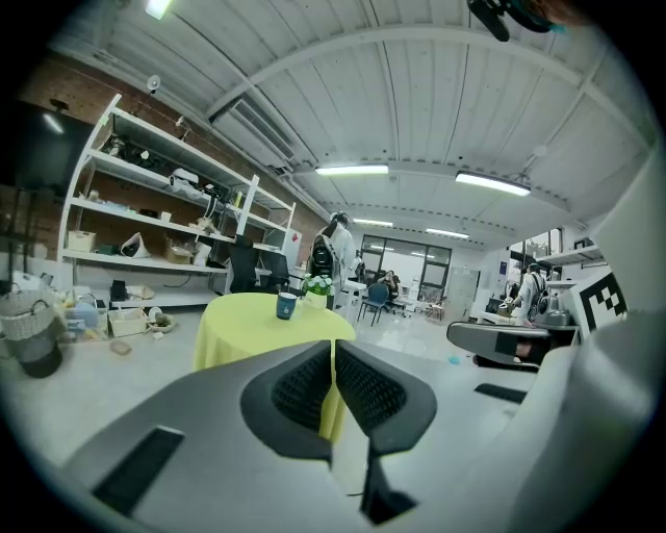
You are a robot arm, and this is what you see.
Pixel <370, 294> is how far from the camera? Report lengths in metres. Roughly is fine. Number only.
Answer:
3.49
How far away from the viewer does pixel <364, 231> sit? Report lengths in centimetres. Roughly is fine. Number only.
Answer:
572
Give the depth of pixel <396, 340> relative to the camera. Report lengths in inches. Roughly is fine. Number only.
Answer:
106
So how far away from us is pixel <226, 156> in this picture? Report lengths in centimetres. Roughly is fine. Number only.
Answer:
209
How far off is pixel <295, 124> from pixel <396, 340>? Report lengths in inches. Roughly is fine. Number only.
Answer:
164
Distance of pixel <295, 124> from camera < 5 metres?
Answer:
yes
